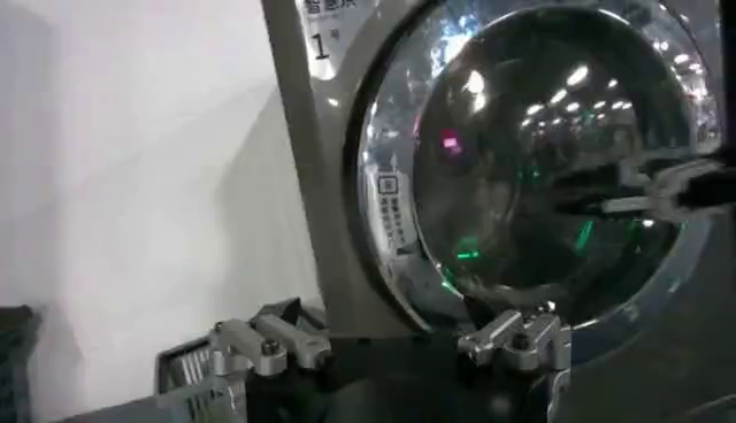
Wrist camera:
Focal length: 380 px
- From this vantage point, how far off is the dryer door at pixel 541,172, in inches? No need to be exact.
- Around 25 in
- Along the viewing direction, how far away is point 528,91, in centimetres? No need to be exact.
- Around 59 cm
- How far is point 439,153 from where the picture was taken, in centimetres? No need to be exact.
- Around 58 cm
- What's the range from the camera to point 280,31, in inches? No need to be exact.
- Around 20 in
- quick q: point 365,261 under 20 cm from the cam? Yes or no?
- No
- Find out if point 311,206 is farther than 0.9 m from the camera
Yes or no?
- No
